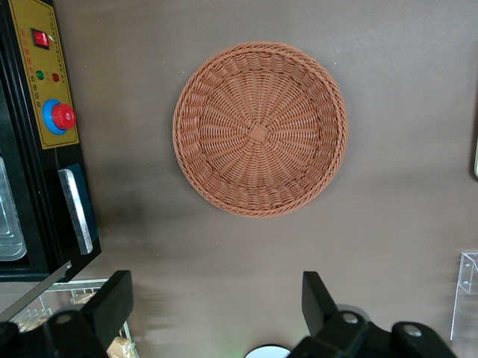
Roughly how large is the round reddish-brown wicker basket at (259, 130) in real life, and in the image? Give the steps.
True size ≈ 28.9 cm
Edge pixels: (260, 42), (260, 216)
Apparent size = 216 - 42 = 174 px
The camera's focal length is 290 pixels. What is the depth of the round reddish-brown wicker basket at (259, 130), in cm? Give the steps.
Distance = focal length · true size / apparent size = 290 · 28.9 / 174 = 48.2 cm
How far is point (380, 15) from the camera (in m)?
0.47
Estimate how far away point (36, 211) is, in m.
0.44
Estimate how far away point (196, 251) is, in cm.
61.4
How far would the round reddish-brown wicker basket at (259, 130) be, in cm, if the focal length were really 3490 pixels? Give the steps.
Distance = focal length · true size / apparent size = 3490 · 28.9 / 174 = 579.7 cm
